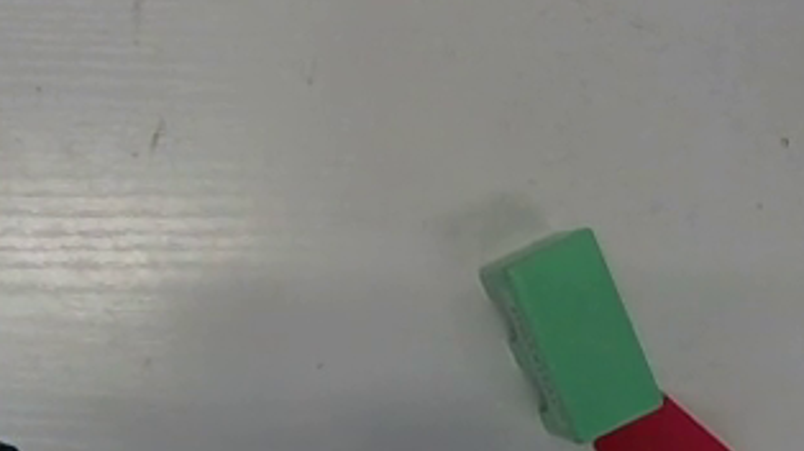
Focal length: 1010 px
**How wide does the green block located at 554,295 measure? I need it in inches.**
1.4

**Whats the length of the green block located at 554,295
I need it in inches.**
2.4

